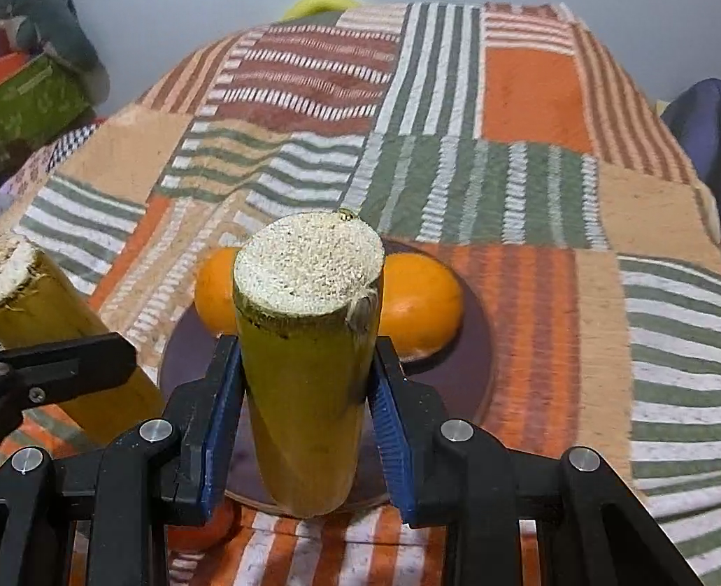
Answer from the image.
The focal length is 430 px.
What's the distance to the spot at column 210, row 563 from the camera position? (in millimeters) Digits only.

175

From the camera, how far is the spot at column 180, row 48? (in millimeters) Digits only.

1190

In this picture, how far from the camera is the spot at column 236, row 3? (in millimeters) Digits only.

1064

